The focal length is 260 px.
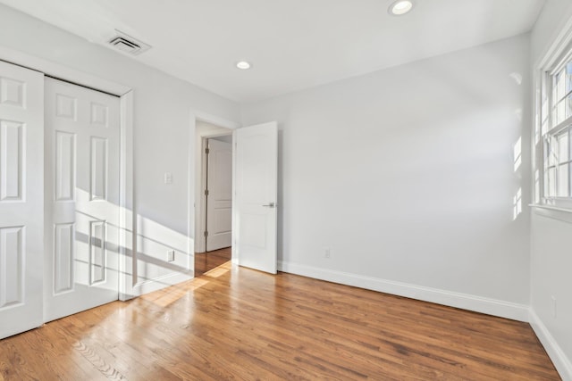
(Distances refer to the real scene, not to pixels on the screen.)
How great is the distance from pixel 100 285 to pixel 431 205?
11.4 ft

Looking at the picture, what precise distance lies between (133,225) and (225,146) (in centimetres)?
285

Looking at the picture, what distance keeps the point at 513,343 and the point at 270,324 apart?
1.88m

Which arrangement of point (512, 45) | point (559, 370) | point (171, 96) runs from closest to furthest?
1. point (559, 370)
2. point (512, 45)
3. point (171, 96)

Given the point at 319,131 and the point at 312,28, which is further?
the point at 319,131

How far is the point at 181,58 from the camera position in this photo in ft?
9.20

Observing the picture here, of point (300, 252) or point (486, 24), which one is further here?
point (300, 252)

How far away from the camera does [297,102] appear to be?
12.1ft

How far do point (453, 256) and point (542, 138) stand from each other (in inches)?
49.9

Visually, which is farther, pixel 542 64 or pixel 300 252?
pixel 300 252

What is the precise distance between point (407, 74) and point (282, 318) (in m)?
2.87

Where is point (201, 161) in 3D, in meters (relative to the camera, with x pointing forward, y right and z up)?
(4.90, -1.59, 0.55)

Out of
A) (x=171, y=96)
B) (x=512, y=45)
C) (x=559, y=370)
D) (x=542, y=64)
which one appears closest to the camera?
(x=559, y=370)

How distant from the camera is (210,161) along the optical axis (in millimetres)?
5016

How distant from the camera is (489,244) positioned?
247 cm

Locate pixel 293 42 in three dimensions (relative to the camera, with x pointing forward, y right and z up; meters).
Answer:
(2.51, 0.07, 1.43)

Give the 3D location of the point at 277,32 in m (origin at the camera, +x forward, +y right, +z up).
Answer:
(2.36, -0.08, 1.43)

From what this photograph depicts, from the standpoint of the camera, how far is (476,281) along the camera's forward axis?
2523 mm

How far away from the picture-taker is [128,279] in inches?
108

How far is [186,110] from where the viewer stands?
132 inches

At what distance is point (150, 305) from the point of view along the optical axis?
2609 mm

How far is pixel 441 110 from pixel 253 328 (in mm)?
2793

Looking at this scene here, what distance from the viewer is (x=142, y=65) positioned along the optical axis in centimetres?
289
